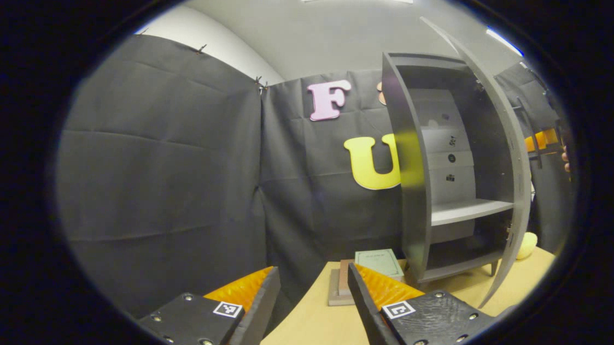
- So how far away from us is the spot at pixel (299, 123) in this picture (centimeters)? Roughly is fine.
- 107 cm
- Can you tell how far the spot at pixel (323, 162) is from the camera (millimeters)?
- 981 mm
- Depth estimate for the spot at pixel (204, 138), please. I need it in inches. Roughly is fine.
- 28 in
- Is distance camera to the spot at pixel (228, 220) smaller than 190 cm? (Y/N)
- Y
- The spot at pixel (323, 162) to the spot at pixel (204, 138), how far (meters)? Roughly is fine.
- 0.65 m
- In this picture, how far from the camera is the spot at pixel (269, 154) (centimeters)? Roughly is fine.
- 108 cm
